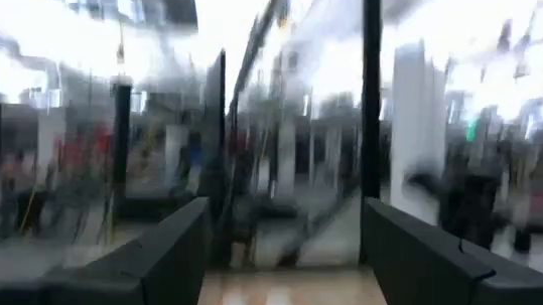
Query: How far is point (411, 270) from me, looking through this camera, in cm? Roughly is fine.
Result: Maybe 8 centimetres.
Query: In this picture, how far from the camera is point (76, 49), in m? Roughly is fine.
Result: About 3.12 metres from the camera.
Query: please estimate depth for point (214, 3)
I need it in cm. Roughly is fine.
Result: Maybe 292 centimetres.
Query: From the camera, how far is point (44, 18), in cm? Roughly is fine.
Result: Somewhere near 306 centimetres.
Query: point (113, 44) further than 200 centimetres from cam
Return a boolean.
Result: True
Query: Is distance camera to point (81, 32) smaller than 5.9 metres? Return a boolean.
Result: True
